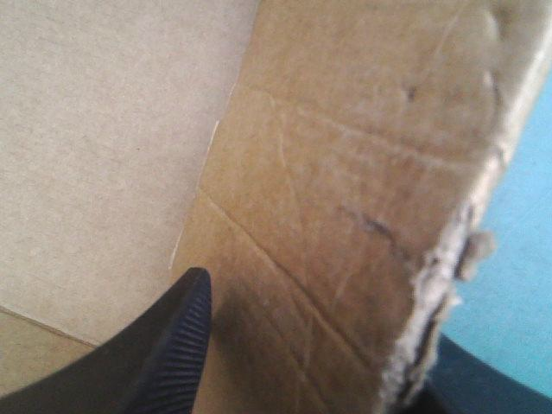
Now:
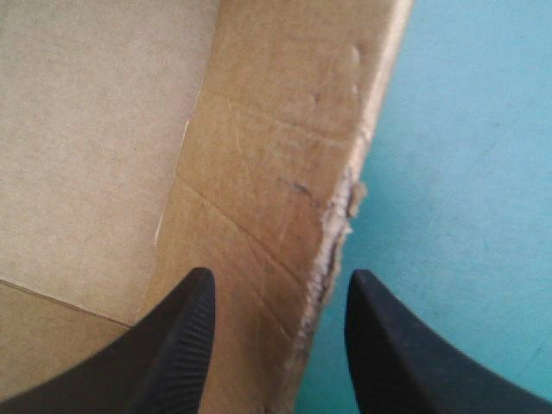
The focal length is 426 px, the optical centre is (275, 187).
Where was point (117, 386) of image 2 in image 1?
on the gripper
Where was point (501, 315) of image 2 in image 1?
out of view
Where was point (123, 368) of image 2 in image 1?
on the gripper
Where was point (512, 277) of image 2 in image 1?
out of view
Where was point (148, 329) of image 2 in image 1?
on the gripper
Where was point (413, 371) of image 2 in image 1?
on the gripper
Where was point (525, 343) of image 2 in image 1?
out of view
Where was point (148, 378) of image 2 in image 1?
on the gripper
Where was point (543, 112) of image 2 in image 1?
out of view
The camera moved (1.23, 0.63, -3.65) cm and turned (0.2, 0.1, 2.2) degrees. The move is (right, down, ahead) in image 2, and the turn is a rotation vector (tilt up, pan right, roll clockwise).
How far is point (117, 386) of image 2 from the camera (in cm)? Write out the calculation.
In image 1: it moves with the camera, so can't triangulate
Depth by eye ~ 6.6 cm
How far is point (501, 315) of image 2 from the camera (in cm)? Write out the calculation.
In image 1: out of view, so can't triangulate
Depth by eye ~ 20.5 cm
